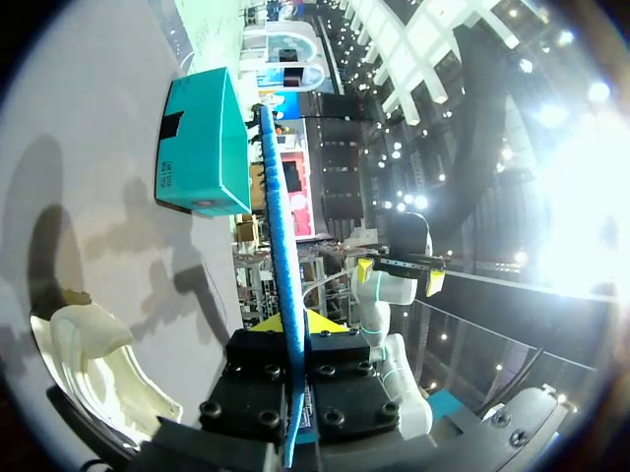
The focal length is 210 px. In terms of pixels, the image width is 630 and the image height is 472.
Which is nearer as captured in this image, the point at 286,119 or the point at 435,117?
the point at 435,117

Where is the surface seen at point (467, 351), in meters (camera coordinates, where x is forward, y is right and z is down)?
(3.567, 4.119, 3.011)

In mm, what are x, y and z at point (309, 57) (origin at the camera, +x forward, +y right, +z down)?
(4480, 45, -5257)

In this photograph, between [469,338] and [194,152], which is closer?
[194,152]

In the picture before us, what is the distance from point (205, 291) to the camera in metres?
0.536

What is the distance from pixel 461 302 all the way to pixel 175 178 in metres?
5.545

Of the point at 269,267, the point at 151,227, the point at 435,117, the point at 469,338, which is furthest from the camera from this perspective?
the point at 435,117

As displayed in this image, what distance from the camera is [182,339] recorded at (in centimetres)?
34.5

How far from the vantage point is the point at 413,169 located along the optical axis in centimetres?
530.0

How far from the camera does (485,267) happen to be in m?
3.415

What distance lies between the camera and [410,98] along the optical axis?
14.379 feet

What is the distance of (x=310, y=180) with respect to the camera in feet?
20.542

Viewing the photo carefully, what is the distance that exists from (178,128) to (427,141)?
19.799 ft

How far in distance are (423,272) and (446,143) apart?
551.9 centimetres

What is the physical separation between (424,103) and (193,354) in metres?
6.596

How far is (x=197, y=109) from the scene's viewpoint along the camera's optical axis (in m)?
0.318

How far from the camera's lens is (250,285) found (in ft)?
8.464

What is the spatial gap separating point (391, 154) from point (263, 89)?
14.887 feet

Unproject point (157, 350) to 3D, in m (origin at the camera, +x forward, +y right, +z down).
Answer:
(0.245, -0.258, 0.197)

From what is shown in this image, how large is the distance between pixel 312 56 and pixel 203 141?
663.1cm

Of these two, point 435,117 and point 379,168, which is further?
point 379,168

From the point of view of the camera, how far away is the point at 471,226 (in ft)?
12.457

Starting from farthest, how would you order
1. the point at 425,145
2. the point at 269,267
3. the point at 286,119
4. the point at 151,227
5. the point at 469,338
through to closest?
the point at 286,119
the point at 425,145
the point at 469,338
the point at 269,267
the point at 151,227
